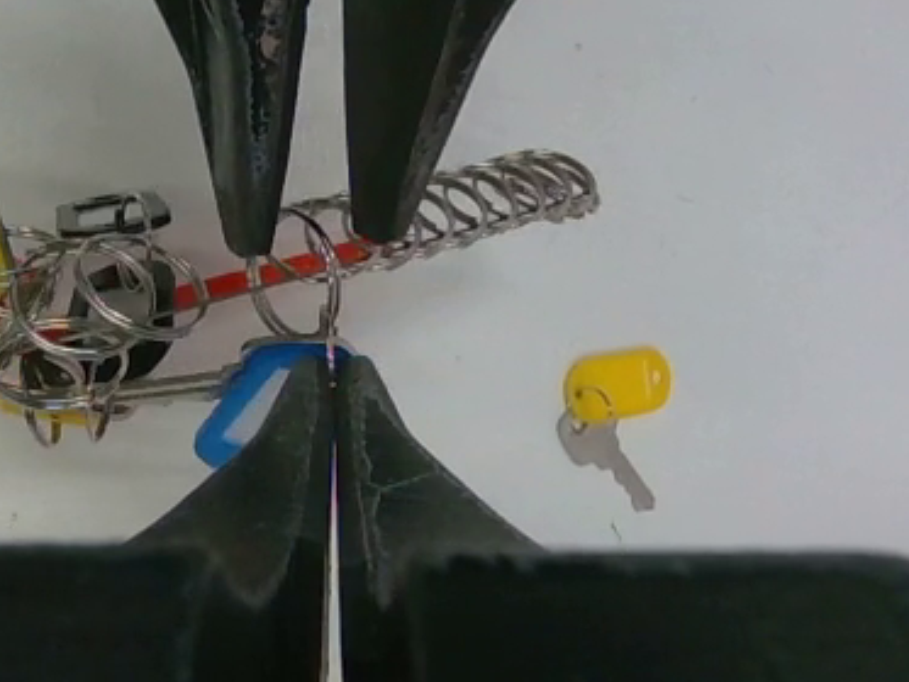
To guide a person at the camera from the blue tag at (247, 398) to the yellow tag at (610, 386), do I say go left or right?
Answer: right
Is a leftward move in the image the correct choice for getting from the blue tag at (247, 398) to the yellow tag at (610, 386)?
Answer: no
